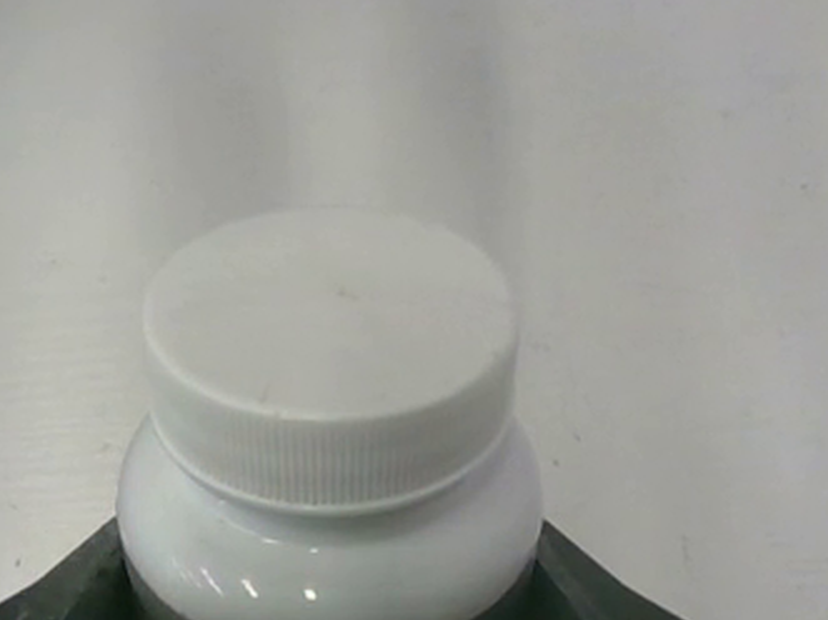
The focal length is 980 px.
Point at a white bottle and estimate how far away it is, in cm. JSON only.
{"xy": [331, 483], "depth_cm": 9.2}
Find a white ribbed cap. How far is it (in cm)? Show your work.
Position in the image: (331, 348)
Edge pixels: (148, 361), (514, 361)
Apparent size = 514 − 148 = 366 px
Real size ≈ 3.6 cm
Distance from the camera = focal length × real size ÷ apparent size = 980 × 3.6 ÷ 366 = 9.6 cm
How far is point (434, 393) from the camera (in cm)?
9.0
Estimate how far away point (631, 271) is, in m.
0.35
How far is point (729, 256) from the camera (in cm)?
35.1
